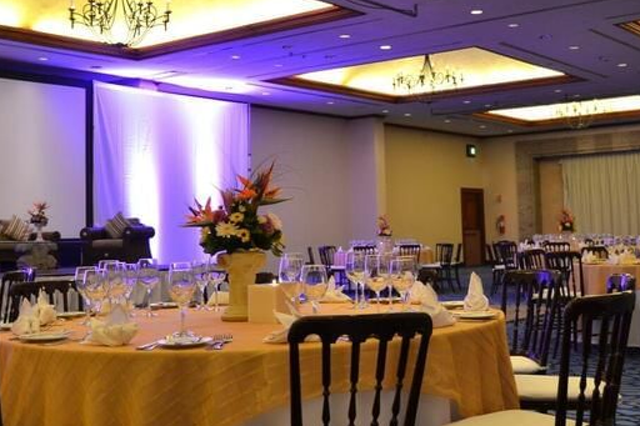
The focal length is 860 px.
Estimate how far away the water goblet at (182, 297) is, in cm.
322.5
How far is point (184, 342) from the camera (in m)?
2.779
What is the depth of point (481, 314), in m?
3.438
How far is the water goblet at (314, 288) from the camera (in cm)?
335.7
